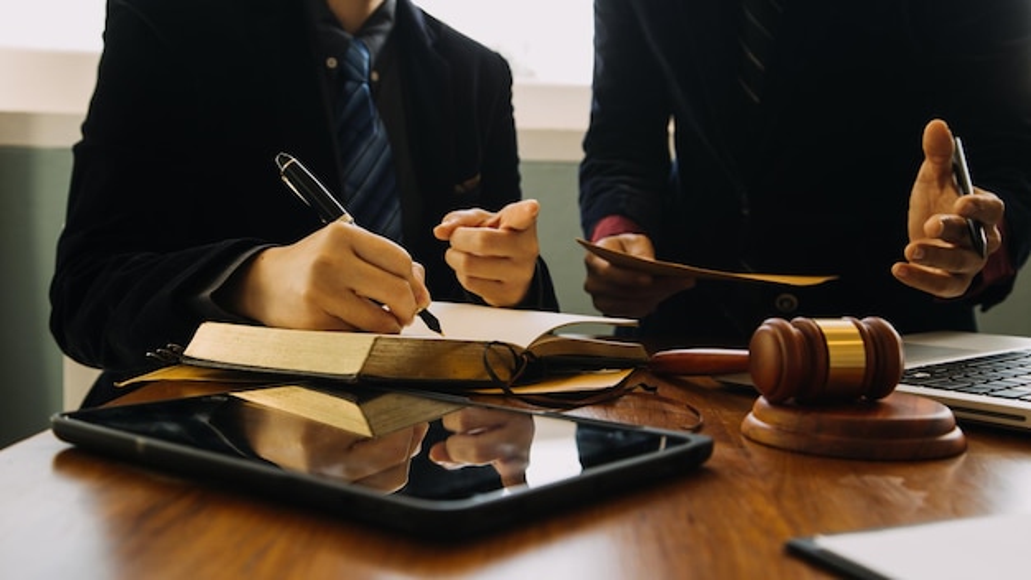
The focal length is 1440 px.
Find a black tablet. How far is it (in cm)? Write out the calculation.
Position in the image: (387, 455)
Endpoints: (56, 430), (699, 465)
Apparent span = sqrt((699 - 56)**2 + (465 - 430)**2) = 644 px
Real span ~ 24.7 cm
Depth = focal length * real span / apparent span = 1440 * 24.7 / 644 = 55.2 cm
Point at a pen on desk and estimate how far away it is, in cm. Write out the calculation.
Position in the image: (325, 206)
Endpoints: (279, 154), (442, 333)
Apparent span = sqrt((442 - 279)**2 + (333 - 154)**2) = 242 px
Real span ~ 14.4 cm
Depth = focal length * real span / apparent span = 1440 * 14.4 / 242 = 85.7 cm
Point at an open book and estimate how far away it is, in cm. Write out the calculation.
Position in the image: (420, 351)
Endpoints: (134, 381), (643, 346)
Apparent span = sqrt((643 - 134)**2 + (381 - 346)**2) = 510 px
Real span ~ 25.6 cm
Depth = focal length * real span / apparent span = 1440 * 25.6 / 510 = 72.3 cm
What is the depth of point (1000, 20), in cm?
115.9
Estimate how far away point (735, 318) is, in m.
1.165
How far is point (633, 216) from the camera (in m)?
1.161
